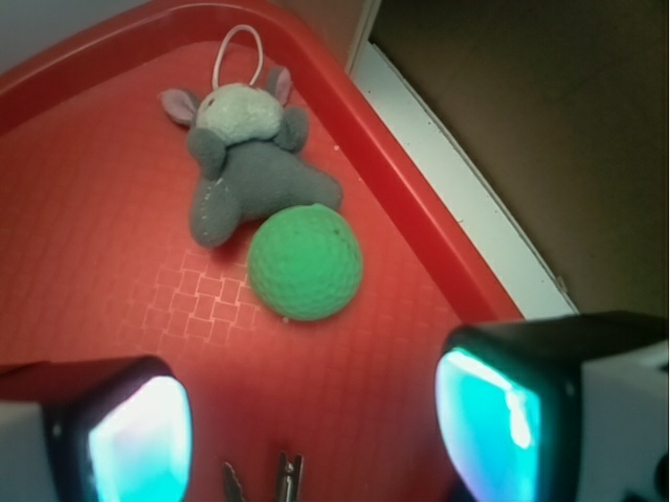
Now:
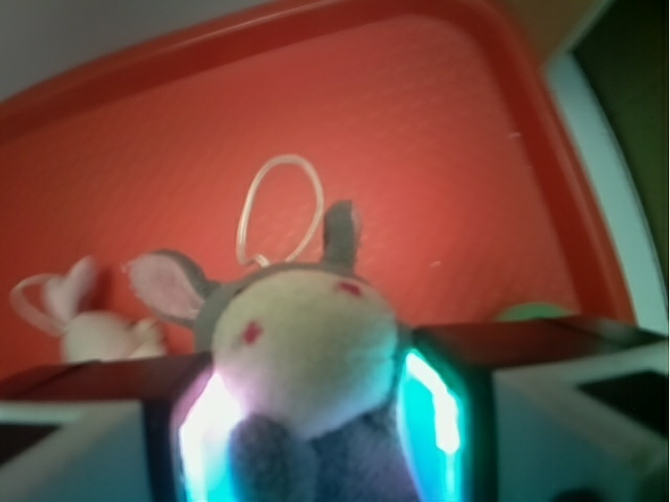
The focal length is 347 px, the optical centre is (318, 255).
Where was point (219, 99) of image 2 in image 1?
out of view
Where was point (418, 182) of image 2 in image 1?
hidden
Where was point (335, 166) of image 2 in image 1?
[135, 220]
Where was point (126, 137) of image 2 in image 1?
out of view
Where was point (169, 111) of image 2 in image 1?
out of view
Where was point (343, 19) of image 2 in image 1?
[109, 44]
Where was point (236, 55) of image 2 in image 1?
out of view
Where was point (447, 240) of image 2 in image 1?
hidden
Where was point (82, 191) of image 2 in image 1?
out of view
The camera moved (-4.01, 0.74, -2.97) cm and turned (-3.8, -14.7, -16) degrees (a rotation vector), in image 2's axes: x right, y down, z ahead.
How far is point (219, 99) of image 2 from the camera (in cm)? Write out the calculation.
Same point in image 1: out of view, so can't triangulate
Depth by eye: about 19.6 cm
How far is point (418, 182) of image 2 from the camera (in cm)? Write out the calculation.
Same point in image 1: hidden, so can't triangulate
Depth by eye: about 18.2 cm
